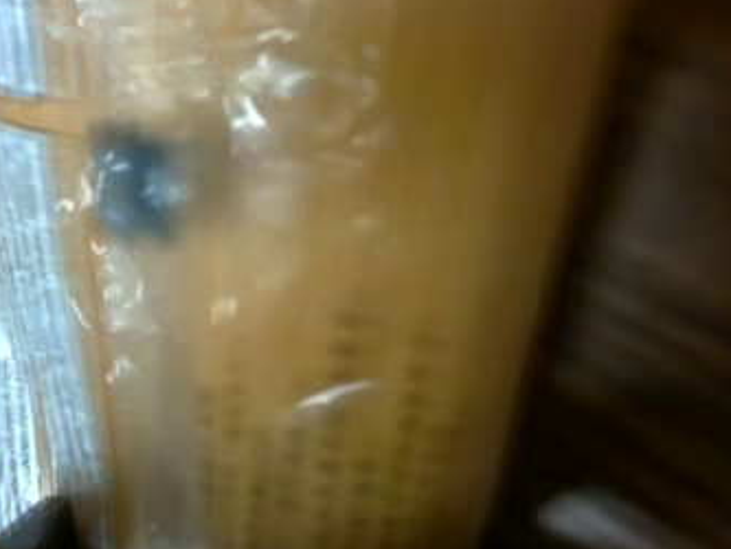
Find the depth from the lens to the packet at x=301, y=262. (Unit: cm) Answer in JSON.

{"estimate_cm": 6.7}

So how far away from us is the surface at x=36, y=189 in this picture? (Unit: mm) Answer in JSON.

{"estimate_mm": 92}

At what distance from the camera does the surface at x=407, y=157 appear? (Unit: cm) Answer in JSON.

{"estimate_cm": 6.5}

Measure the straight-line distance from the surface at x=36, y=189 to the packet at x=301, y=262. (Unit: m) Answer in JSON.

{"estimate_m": 0.047}

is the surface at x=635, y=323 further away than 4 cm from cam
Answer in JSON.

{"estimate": true}

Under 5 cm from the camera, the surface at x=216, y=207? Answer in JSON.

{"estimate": false}

